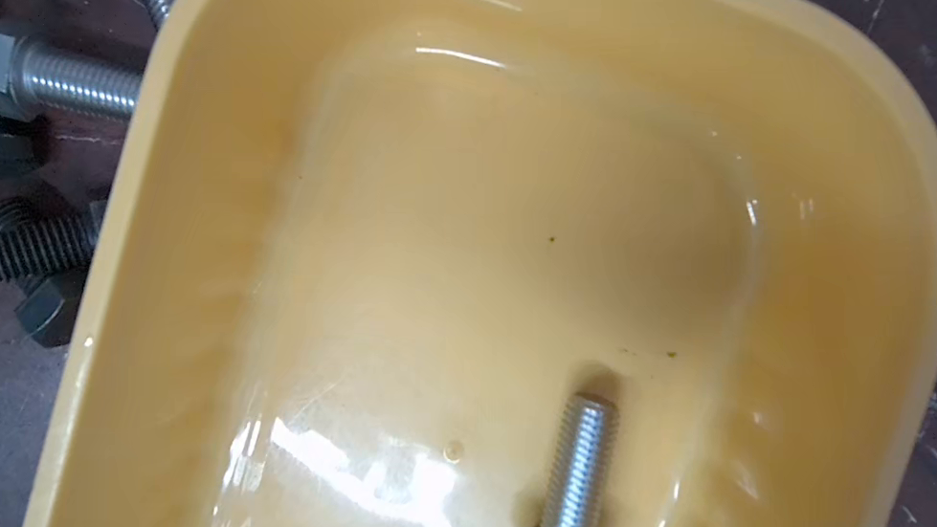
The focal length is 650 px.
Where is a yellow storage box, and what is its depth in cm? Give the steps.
Pixel: (105, 360)
Opposite edges: (81, 312), (883, 526)
Span in the image = √((883 − 81)² + (526 − 312)²) = 830 px
Physical span ≈ 16.4 cm
Depth = focal length × physical span ÷ span in the image = 650 × 16.4 ÷ 830 = 12.8 cm
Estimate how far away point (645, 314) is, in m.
0.19
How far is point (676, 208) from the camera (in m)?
0.19
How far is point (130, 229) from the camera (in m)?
0.13
